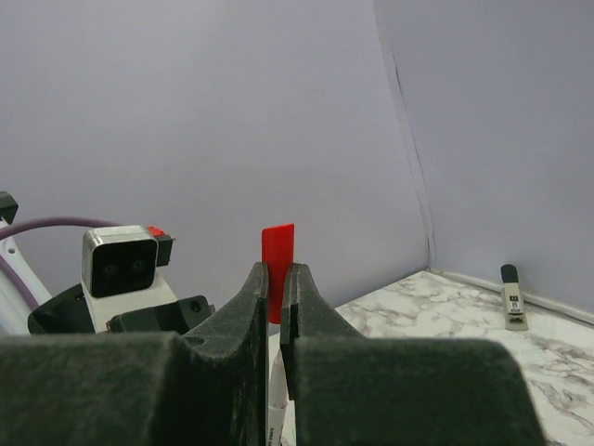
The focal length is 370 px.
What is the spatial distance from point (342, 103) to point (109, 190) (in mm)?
509

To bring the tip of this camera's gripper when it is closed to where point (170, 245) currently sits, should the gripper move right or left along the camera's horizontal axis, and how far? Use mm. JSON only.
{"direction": "left", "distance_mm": 86}

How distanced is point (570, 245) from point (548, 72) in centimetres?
28.0

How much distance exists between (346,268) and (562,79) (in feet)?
1.761

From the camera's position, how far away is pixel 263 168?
0.756 m

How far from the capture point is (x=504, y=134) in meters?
0.650

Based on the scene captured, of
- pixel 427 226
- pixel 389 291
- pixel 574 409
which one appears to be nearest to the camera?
pixel 574 409

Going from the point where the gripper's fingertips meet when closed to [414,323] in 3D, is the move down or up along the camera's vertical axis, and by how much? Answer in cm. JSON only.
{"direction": "down", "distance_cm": 17.1}

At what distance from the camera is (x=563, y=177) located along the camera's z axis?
577mm

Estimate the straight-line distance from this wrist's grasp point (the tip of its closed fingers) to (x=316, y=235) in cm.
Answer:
67.5

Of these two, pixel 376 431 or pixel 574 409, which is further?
pixel 574 409

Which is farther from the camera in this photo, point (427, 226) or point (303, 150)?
point (427, 226)

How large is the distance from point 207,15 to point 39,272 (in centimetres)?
55.3

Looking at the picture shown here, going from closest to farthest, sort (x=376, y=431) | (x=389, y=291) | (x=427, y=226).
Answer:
(x=376, y=431), (x=389, y=291), (x=427, y=226)

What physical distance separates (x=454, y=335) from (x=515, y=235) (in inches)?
9.20

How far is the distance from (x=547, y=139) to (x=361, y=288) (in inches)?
19.26

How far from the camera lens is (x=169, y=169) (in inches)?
26.96

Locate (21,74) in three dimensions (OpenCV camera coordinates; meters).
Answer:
(-0.447, -0.241, 0.582)

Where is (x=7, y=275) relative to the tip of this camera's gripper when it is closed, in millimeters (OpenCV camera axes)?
(-258, 28, 179)

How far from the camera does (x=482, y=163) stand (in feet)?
2.343

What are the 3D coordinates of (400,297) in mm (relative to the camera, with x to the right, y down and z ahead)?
(226, 162, 810)

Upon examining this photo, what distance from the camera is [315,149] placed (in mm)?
795

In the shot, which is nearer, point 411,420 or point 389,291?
point 411,420

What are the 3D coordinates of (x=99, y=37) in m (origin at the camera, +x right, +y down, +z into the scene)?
(-0.339, -0.319, 0.616)

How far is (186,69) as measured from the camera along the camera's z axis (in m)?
0.673

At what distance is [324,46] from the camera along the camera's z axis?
77.7 cm

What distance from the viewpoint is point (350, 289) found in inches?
34.45
